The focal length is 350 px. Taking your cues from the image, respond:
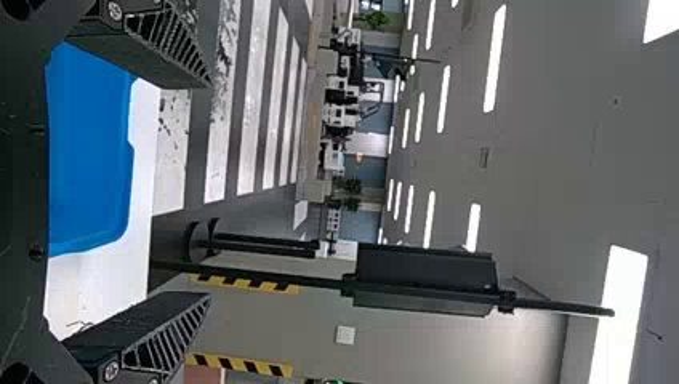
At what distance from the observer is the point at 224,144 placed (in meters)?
2.90

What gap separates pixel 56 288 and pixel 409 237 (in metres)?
7.93

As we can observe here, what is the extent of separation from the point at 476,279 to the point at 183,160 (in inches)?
74.14

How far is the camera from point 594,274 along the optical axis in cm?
217.9

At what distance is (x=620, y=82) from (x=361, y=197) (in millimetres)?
10594

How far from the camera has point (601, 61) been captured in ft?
7.75

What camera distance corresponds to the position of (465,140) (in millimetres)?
5170

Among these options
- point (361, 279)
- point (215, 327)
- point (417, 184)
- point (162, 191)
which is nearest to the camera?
point (361, 279)

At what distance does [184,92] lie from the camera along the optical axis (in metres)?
2.15

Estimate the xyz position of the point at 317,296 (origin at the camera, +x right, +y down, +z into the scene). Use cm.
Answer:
(-15.7, 75.6, 246.5)

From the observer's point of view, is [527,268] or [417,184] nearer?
[527,268]

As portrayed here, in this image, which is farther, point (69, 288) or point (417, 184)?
point (417, 184)

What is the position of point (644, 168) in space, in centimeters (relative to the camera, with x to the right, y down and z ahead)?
(167.1, -12.1, 188.2)

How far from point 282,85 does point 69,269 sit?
4.56m

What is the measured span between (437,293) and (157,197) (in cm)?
162.6

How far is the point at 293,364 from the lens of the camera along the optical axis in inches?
98.03

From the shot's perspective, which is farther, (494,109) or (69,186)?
(494,109)

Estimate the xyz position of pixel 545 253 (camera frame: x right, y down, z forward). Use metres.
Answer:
(1.648, 0.506, 2.763)

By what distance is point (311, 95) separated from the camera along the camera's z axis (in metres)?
7.13

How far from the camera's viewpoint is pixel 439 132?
675.3cm

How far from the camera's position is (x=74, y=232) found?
392mm

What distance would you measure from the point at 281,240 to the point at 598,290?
2.10m

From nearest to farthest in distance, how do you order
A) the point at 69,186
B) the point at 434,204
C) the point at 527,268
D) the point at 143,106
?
1. the point at 69,186
2. the point at 143,106
3. the point at 527,268
4. the point at 434,204
